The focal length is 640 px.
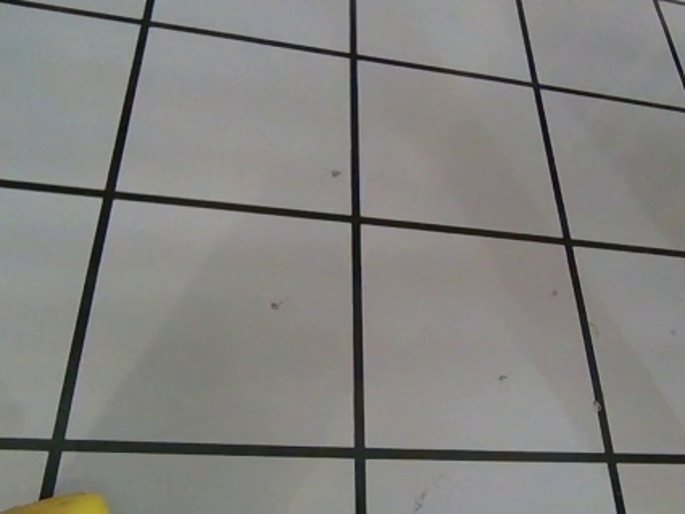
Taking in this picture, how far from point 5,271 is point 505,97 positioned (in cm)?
24.3

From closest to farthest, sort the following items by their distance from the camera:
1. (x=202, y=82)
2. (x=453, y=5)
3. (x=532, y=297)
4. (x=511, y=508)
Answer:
(x=511, y=508) < (x=532, y=297) < (x=202, y=82) < (x=453, y=5)

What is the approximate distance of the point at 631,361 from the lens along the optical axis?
0.857ft

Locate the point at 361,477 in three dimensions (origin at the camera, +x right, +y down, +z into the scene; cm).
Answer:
(0.7, 7.7, 21.8)

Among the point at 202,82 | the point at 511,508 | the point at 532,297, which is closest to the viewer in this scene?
the point at 511,508

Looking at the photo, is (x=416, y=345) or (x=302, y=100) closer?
(x=416, y=345)

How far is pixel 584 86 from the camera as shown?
0.349 m

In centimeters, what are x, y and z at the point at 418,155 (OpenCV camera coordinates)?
(3.6, -4.7, 30.0)

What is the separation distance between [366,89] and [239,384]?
0.162 m

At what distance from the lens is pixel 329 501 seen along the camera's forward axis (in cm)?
21.2

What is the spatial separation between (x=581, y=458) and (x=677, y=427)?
49 millimetres

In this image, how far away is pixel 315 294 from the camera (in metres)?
0.253

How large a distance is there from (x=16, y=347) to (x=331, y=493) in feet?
0.387

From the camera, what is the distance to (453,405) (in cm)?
23.8

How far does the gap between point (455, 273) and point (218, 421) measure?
0.375ft

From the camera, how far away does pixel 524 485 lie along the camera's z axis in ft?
0.740

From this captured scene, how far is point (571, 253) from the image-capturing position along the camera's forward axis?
28.6 centimetres

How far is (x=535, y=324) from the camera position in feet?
0.862

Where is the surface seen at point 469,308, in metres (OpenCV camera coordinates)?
(0.053, 0.021, 0.261)

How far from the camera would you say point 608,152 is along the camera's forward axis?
1.067 ft

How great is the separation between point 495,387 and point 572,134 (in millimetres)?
154

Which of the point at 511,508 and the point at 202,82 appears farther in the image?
the point at 202,82

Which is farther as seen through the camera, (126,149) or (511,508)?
(126,149)
